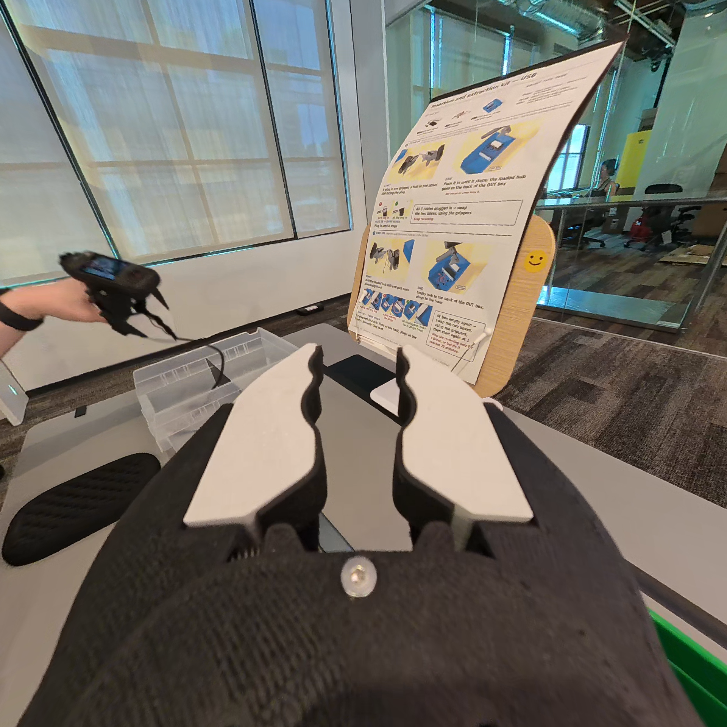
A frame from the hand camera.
Distance from camera: which is greater, the wooden stand at (x=515, y=326) or point (x=246, y=96)?
A. point (x=246, y=96) B. the wooden stand at (x=515, y=326)
Answer: A
Please estimate how far the wooden stand at (x=515, y=326) lies from the instruction sheet at (x=464, y=220).
A. 7.5 centimetres B. 34.1 centimetres C. 72.6 centimetres D. 16.0 centimetres
Answer: D
How far is point (x=476, y=121) from point (x=674, y=77)?
A. 212.8 centimetres B. 640.8 centimetres C. 369.3 centimetres
Answer: B
What distance is the instruction sheet at (x=464, y=220) from the camera at?
A. 76.4 centimetres B. 41.0 centimetres
Answer: B
